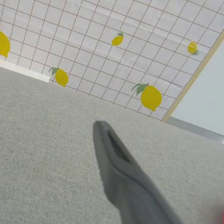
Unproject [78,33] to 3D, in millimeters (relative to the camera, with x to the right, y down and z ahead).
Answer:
(-112, -265, 860)

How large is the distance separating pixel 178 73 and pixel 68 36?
39.4 cm

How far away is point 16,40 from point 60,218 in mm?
778

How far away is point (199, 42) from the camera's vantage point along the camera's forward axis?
0.913 m

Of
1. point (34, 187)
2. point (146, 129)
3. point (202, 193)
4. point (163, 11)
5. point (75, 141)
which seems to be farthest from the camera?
point (163, 11)

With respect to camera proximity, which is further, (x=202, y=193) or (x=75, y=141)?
(x=202, y=193)

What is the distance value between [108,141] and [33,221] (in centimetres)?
14.1

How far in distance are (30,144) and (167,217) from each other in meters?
0.222

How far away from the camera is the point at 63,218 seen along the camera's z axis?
0.217m

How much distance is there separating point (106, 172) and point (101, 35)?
824 mm

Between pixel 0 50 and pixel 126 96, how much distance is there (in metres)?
0.495

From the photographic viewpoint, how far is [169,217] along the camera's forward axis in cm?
7.3

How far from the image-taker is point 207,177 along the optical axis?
38.1 cm

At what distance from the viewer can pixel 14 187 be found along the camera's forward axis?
0.215m

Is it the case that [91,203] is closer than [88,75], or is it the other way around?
[91,203]

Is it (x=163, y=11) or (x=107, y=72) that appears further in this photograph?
(x=107, y=72)

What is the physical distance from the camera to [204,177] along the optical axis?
377 mm

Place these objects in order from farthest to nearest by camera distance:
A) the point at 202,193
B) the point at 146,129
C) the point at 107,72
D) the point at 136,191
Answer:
the point at 107,72, the point at 146,129, the point at 202,193, the point at 136,191

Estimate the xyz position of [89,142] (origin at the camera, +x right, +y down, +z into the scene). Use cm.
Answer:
(-2.8, 3.8, 32.3)

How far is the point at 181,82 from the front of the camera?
38.58 inches

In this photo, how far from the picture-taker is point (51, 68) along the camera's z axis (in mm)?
914

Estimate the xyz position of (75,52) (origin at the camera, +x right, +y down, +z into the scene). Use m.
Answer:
(-0.126, -0.208, 0.892)

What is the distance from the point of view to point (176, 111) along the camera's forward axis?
4.088 ft
